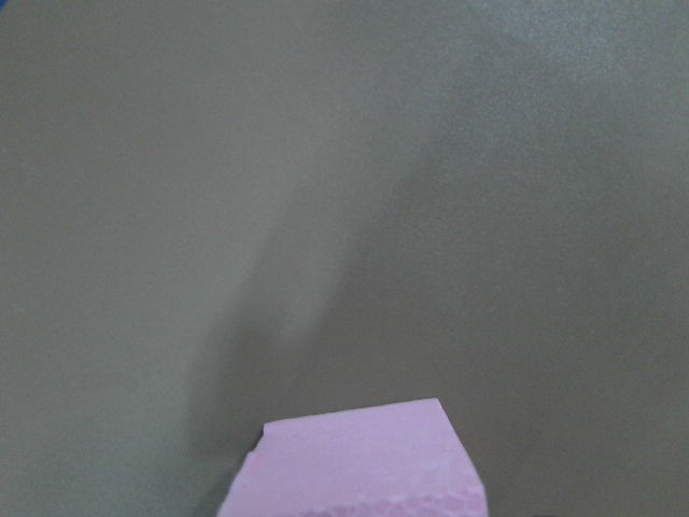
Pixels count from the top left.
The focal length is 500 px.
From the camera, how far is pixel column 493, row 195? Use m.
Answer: 0.173 metres.
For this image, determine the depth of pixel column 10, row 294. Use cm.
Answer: 17.1 centimetres.
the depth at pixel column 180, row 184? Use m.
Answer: 0.173 metres.
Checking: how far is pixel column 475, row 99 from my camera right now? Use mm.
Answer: 173 millimetres.
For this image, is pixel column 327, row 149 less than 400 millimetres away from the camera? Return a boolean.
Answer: True
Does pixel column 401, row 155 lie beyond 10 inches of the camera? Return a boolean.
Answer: False
